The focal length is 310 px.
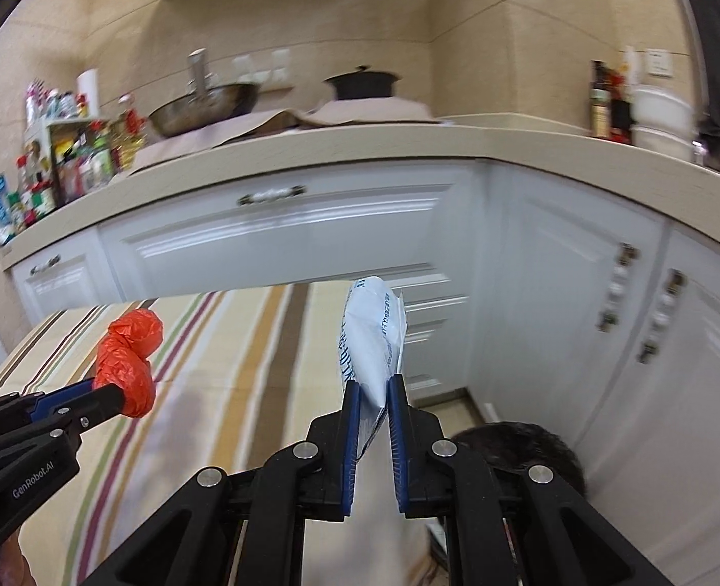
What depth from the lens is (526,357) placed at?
0.54 m

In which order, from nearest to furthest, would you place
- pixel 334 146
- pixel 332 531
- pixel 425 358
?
pixel 332 531 → pixel 334 146 → pixel 425 358

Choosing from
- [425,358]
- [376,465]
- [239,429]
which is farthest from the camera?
[425,358]

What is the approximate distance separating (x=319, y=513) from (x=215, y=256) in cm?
57.2

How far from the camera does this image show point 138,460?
0.629 ft

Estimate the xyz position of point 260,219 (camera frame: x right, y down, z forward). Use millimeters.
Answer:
(-181, -133, 540)

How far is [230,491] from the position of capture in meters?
0.06

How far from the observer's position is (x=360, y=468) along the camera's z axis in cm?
19.3

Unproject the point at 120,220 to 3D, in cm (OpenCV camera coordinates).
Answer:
(-47.3, -15.0, 47.3)

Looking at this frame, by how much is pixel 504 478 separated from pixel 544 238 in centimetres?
48.1

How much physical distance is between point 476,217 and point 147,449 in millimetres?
661

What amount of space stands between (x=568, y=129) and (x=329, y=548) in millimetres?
899

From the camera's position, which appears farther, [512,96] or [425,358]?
[425,358]

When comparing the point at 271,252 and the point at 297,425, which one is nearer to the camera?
the point at 297,425

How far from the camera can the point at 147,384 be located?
0.15m

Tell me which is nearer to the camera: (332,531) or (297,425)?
(332,531)

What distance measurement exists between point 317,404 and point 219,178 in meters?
0.42

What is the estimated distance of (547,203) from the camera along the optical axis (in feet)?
1.37

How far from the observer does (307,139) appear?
471mm

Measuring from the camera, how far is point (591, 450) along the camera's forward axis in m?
0.34

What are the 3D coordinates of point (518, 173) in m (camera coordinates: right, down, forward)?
(0.276, -0.215, 0.476)

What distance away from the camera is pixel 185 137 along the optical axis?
0.58 m

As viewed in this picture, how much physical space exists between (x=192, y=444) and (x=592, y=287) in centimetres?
49.8
